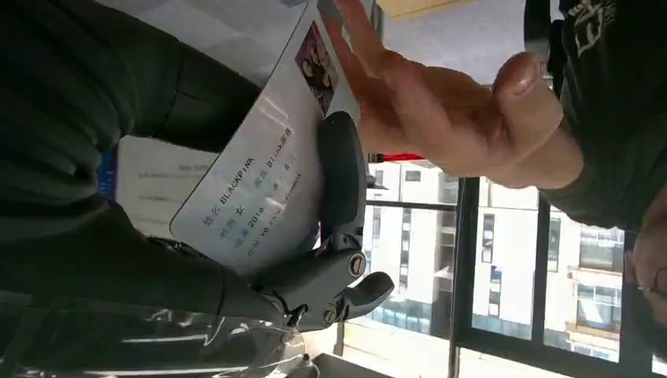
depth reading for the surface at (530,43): 829 mm
